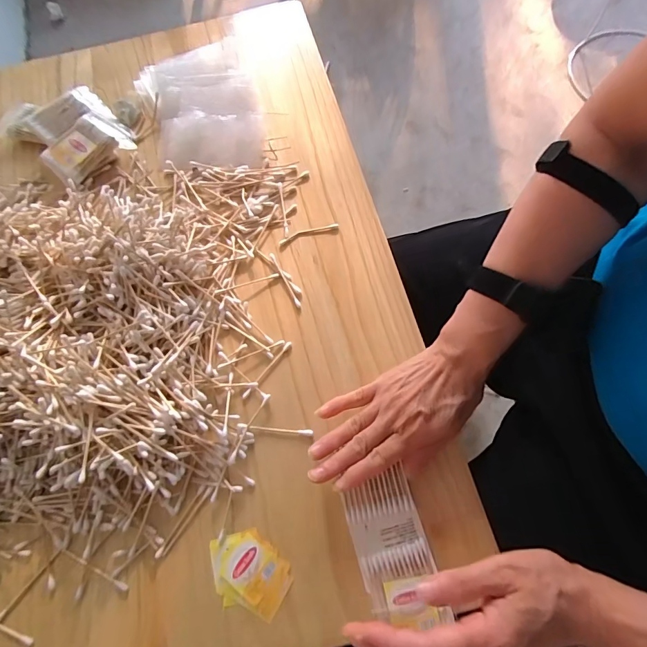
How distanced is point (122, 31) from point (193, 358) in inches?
68.78

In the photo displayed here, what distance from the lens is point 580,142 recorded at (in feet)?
0.905

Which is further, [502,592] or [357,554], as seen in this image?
[357,554]

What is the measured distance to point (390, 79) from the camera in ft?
3.807

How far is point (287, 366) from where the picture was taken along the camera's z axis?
16.16 inches

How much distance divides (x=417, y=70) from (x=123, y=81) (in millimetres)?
914

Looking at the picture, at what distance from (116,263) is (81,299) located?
0.158ft

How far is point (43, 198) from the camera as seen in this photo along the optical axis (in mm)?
486

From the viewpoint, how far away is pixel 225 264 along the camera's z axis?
44.6 centimetres

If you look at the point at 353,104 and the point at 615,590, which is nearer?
the point at 615,590

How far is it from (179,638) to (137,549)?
0.079m

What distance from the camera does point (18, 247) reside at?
41.8cm

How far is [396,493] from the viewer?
1.205 feet

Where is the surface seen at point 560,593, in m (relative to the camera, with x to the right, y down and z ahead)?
(0.149, 0.170, 0.257)

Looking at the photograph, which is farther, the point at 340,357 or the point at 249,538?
the point at 340,357

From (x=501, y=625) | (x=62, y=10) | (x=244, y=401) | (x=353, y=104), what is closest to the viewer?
(x=501, y=625)

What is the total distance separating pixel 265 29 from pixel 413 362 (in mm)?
488

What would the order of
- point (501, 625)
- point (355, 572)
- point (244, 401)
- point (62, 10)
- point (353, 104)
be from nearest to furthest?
point (501, 625)
point (355, 572)
point (244, 401)
point (353, 104)
point (62, 10)

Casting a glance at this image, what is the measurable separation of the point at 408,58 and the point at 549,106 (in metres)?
0.413

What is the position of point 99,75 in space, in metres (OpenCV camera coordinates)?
(-0.307, -0.339, 0.557)

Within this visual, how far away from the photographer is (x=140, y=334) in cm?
39.2

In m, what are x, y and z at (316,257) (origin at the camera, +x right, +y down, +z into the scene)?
(-0.008, -0.074, 0.454)

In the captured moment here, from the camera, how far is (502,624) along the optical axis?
248 mm
